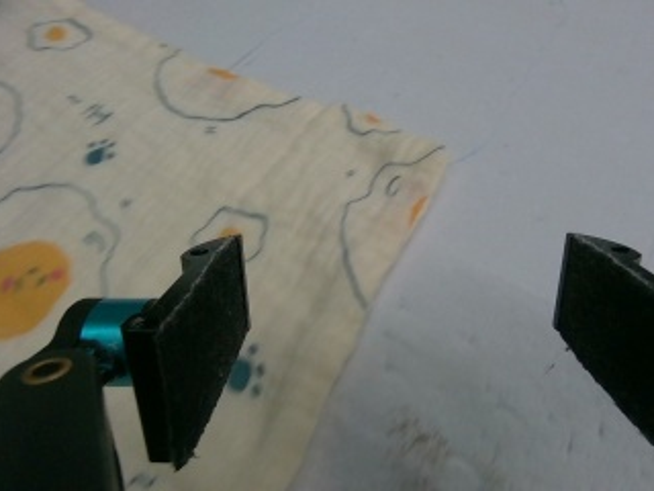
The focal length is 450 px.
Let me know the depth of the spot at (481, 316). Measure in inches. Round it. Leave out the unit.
5
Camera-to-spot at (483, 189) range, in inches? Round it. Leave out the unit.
7
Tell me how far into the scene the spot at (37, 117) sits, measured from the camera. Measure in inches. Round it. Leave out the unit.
9
